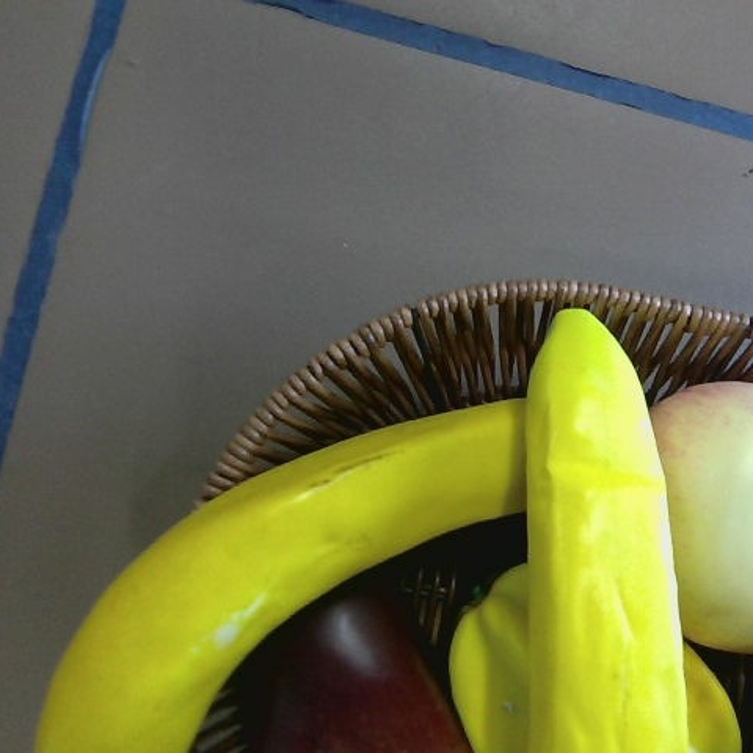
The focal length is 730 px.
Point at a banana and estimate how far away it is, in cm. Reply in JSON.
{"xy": [609, 694], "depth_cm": 15.7}
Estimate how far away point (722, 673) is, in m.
0.239
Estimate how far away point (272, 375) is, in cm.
25.9
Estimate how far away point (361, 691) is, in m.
0.196
